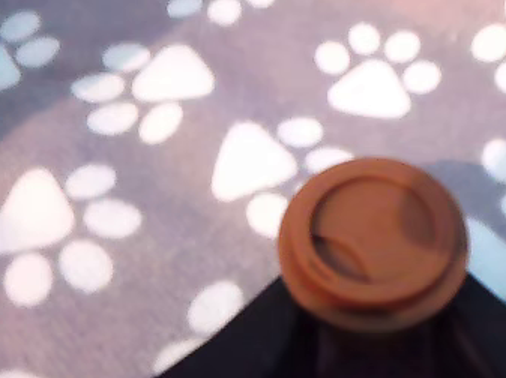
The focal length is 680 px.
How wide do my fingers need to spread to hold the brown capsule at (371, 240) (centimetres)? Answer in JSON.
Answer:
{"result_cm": 2.9}
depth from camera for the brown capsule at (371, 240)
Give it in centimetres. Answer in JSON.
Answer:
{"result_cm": 10.4}
